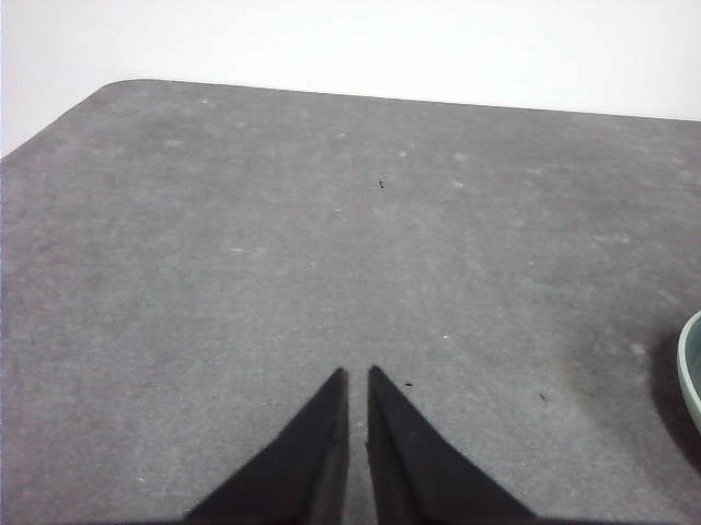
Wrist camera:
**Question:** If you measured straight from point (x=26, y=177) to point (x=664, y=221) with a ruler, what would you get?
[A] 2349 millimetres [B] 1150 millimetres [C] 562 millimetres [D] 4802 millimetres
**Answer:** C

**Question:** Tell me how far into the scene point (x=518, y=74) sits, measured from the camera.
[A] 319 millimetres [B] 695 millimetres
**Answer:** B

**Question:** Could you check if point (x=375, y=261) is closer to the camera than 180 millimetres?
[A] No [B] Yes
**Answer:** A

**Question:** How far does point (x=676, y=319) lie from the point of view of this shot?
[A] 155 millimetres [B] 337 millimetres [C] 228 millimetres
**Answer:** B

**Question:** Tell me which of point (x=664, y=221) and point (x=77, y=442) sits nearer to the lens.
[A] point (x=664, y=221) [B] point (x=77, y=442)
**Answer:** B

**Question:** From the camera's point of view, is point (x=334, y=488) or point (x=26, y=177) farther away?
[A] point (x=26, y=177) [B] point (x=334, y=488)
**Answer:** A

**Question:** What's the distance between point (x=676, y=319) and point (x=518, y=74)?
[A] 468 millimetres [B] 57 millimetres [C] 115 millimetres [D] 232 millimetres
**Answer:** A

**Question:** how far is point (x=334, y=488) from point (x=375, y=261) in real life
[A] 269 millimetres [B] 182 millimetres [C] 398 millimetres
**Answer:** A

